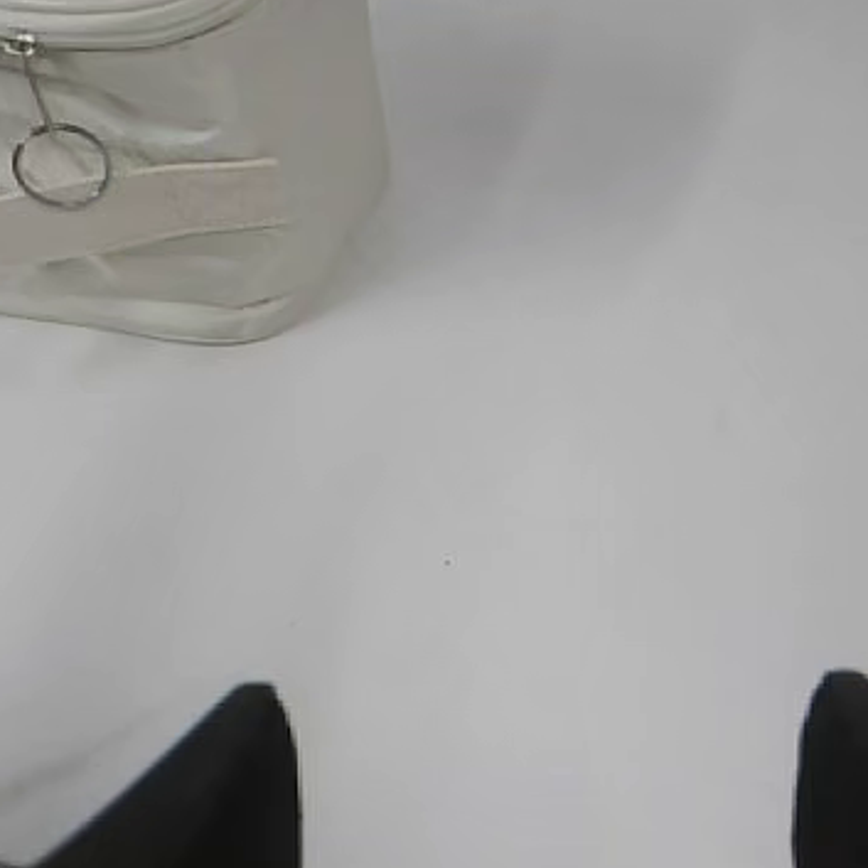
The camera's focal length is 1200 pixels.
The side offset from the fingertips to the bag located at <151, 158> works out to 0.133m to the left.
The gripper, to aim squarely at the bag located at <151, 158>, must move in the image up.
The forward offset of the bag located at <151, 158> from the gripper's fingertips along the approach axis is 0.341m.
